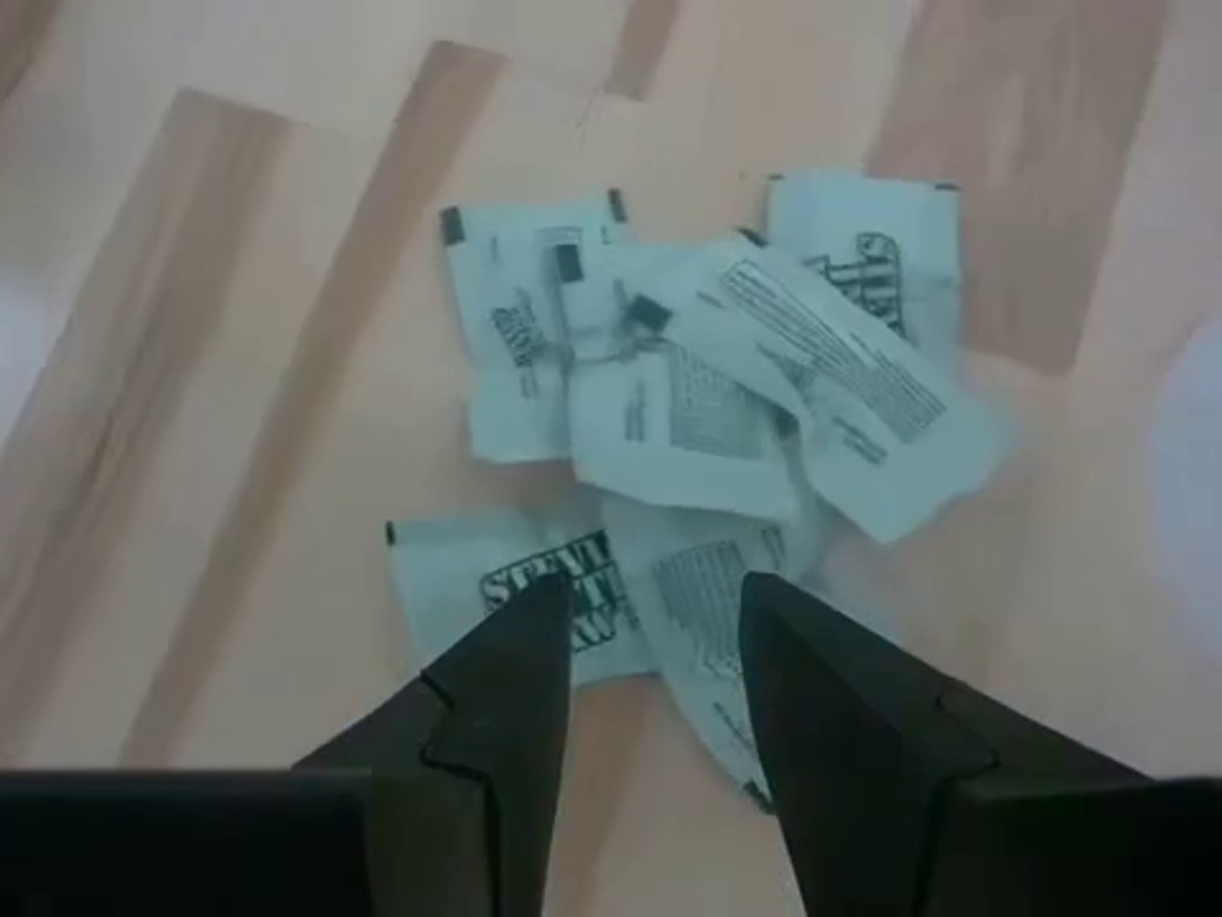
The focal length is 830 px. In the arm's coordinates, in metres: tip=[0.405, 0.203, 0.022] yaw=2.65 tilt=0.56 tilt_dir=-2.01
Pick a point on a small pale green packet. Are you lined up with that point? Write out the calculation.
Small pale green packet: pixel (500, 238)
Spot straight below the gripper: (649, 605)
Offset right in the picture: about -0.027 m
Offset up in the picture: about 0.069 m
Picture right, in the arm's axes = (cos(yaw), sin(yaw)) = (cos(2.65), sin(2.65)) = (-0.882, 0.472)
Picture up, in the arm's axes = (-sin(yaw), cos(yaw)) = (-0.472, -0.882)
Move = offset right * picture right + offset up * picture up = -0.027 * (-0.882, 0.472) + 0.069 * (-0.472, -0.882) = (-0.009, -0.074) m
Target = tip + move = (0.405, 0.203) + (-0.009, -0.074) = (0.396, 0.129) m
Distance to move = sqrt((-0.009)^2 + (-0.074)^2) = 0.075 m
Lined up (within 0.02 m)? 0.075 >= 0.02, so no
